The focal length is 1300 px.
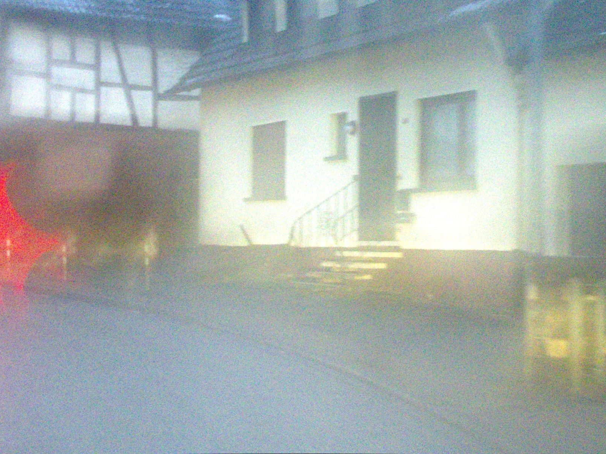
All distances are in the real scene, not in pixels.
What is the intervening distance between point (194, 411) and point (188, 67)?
18969 millimetres

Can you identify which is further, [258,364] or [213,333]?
[213,333]

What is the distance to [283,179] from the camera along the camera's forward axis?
23779 millimetres

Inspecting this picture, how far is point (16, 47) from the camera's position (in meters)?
25.7

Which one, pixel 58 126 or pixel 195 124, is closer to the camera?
pixel 58 126

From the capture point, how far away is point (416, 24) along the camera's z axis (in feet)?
62.3

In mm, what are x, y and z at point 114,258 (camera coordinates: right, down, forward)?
(-3881, 655, 26646)

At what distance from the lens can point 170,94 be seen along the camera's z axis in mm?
27491

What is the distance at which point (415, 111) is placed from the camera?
19394mm

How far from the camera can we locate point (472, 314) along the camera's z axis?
1723 centimetres

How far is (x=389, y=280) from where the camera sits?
64.0 feet

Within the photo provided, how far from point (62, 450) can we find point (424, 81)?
39.8 ft

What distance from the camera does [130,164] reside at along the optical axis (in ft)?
87.7

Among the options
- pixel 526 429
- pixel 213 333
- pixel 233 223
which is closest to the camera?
pixel 526 429

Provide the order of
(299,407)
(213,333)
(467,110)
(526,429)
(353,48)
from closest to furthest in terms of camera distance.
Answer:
1. (526,429)
2. (299,407)
3. (213,333)
4. (467,110)
5. (353,48)

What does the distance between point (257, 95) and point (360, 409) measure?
1546 centimetres

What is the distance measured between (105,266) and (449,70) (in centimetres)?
1054

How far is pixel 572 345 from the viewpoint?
9.87m

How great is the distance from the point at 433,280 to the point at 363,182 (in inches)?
101

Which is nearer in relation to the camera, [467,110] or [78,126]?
[467,110]

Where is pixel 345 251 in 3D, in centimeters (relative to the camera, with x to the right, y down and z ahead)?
(70, 40, 2127)

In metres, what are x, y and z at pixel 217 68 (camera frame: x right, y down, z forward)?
(-1.67, -3.07, 25.28)

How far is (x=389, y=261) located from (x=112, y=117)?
9.32 m
